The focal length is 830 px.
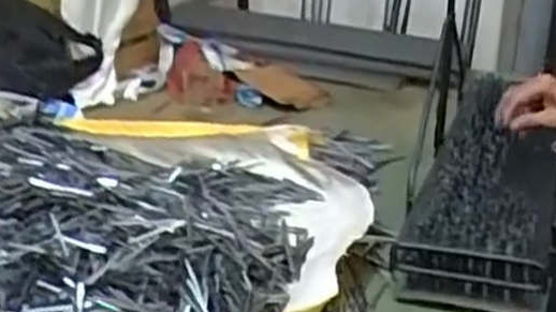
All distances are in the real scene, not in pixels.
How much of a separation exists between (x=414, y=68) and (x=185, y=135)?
640mm

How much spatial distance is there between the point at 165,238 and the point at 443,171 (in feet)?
1.112

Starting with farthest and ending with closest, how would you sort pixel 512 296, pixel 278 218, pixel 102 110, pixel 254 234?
pixel 102 110
pixel 278 218
pixel 254 234
pixel 512 296

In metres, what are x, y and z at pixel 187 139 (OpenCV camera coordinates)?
(-0.124, -0.022, 1.132)

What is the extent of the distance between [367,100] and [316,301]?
27.57 inches

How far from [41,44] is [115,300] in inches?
33.77

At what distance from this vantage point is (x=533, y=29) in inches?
106.05

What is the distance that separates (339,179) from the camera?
1.094 meters

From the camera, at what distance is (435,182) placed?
950mm

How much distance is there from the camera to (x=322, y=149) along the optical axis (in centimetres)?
118.9

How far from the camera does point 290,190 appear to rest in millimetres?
1103

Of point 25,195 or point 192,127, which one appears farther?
point 192,127

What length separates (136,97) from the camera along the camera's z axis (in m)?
1.547

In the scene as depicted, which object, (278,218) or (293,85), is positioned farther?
(293,85)

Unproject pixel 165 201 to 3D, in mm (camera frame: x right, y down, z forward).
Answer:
(-129, 52, 958)

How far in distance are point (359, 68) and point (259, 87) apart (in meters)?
0.203

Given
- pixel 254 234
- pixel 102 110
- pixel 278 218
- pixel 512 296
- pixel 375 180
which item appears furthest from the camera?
pixel 102 110

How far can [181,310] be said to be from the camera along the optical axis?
757 mm

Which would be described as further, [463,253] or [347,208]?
[347,208]

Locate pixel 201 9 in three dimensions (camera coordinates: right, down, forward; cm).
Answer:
(-15.8, -30.3, 170.7)

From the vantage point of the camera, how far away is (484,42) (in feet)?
7.180

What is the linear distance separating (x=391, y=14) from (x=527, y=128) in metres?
0.976

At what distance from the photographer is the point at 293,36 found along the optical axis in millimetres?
1615
